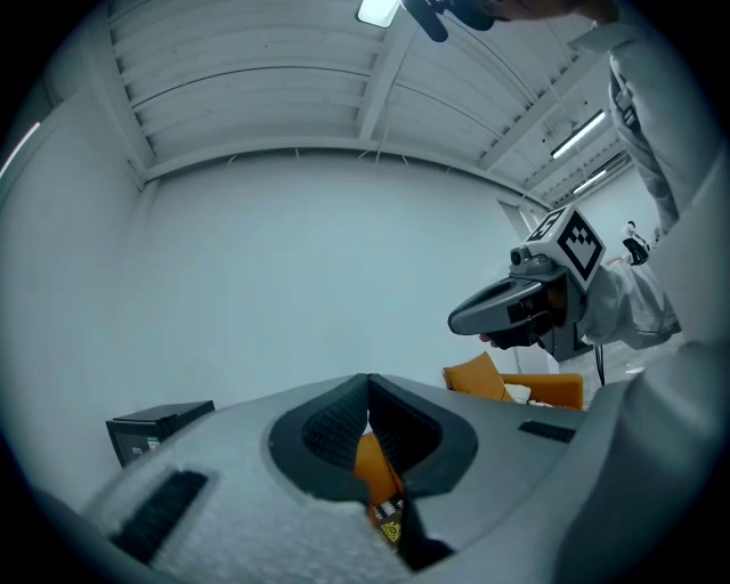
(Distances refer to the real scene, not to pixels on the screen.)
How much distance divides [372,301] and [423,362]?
16.69 inches

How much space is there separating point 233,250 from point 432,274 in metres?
1.128

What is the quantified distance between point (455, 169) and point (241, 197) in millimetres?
2066

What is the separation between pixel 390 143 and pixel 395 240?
918 mm

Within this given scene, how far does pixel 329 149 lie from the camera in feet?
3.751

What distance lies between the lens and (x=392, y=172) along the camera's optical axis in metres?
1.252

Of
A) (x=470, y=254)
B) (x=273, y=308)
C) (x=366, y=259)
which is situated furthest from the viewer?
(x=470, y=254)

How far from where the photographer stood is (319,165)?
1059 mm

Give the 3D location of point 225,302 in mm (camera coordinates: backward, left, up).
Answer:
(-645, 625, -60)

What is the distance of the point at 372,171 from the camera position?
1.185 m

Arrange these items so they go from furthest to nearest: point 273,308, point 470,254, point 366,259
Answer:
point 470,254 > point 366,259 > point 273,308

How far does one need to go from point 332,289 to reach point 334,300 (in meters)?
0.058

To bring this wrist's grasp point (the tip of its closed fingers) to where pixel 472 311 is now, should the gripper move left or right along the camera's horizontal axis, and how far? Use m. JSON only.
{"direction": "right", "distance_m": 0.109}

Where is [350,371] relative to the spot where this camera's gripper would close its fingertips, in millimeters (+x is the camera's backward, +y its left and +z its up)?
(-622, 74, -317)

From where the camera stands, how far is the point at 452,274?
108.4 centimetres

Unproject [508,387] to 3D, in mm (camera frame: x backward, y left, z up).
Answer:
(-783, -867, -596)

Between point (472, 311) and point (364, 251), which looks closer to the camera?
point (472, 311)

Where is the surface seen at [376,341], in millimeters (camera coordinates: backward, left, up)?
(-809, -56, -253)

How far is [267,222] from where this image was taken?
0.825m

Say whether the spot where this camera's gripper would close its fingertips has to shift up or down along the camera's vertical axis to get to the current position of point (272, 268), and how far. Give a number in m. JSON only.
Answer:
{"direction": "up", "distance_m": 0.154}

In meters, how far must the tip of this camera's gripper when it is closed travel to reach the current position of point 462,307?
0.133

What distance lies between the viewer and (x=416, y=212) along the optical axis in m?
1.167

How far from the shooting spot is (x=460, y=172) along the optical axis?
5.279 feet

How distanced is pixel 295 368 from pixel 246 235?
2.311 ft

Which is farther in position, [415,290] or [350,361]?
[415,290]

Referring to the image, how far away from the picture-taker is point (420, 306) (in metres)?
0.938

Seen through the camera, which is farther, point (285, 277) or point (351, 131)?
point (351, 131)
